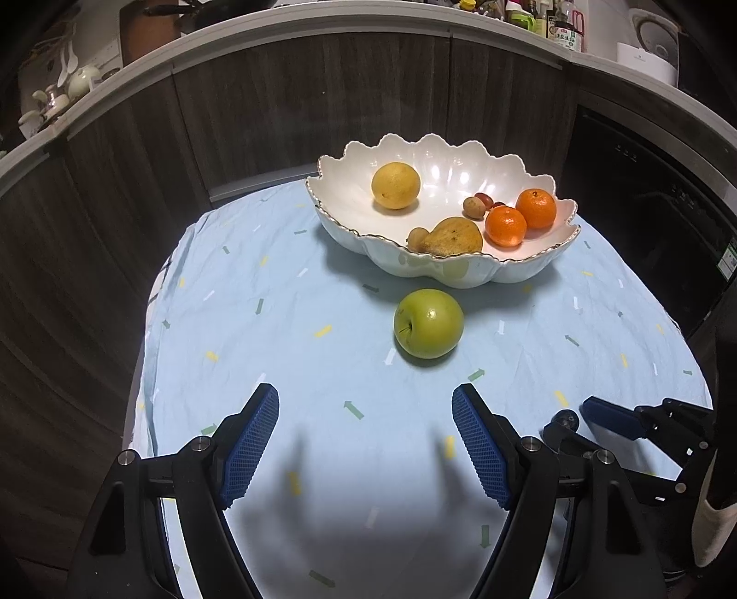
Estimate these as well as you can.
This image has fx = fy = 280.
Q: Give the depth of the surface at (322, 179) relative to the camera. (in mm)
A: Looks like 275 millimetres.
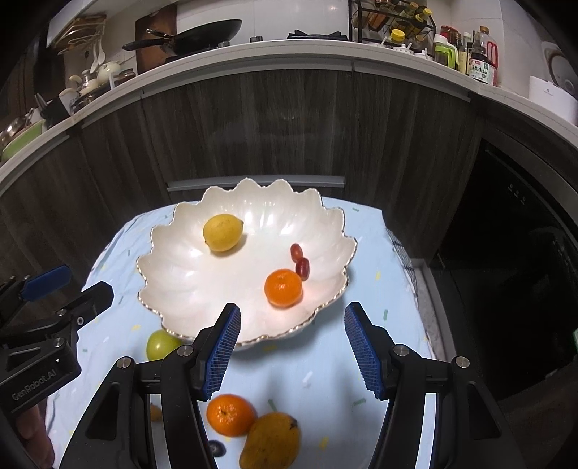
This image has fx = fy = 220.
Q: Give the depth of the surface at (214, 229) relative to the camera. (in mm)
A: Looks like 300 millimetres.
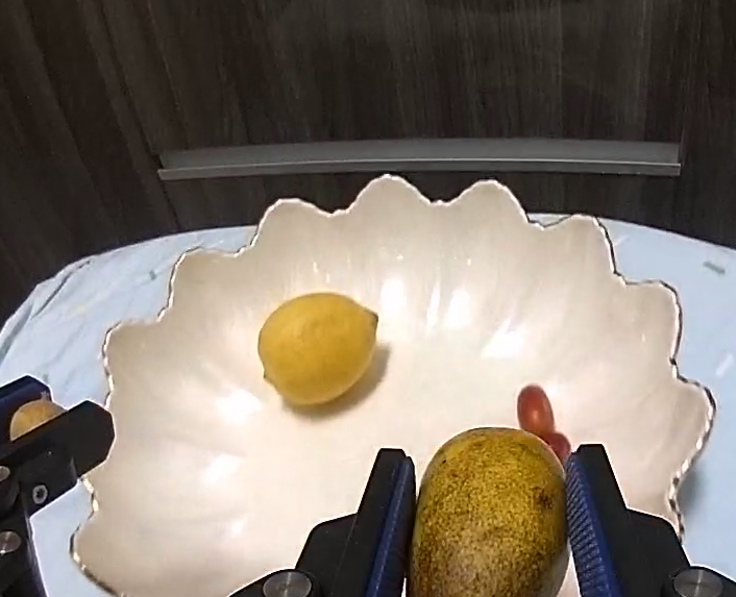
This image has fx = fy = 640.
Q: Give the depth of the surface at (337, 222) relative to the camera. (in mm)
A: Looks like 373 millimetres.
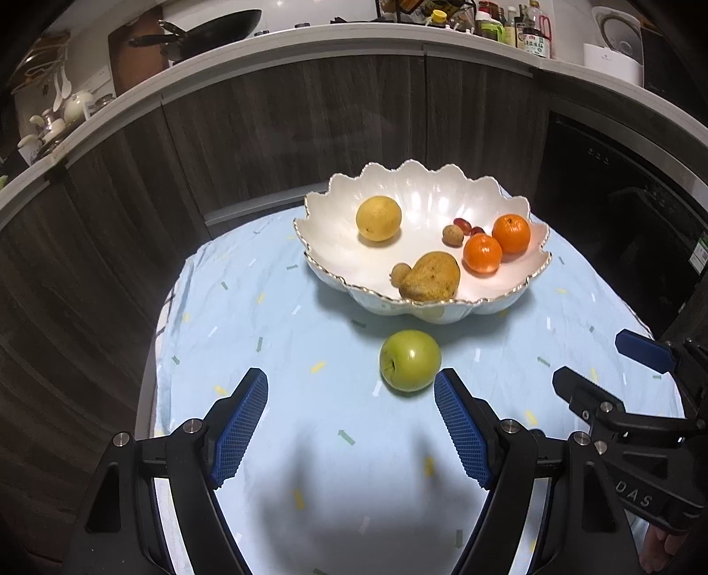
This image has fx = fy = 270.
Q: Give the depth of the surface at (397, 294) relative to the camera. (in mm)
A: Looks like 274 millimetres.
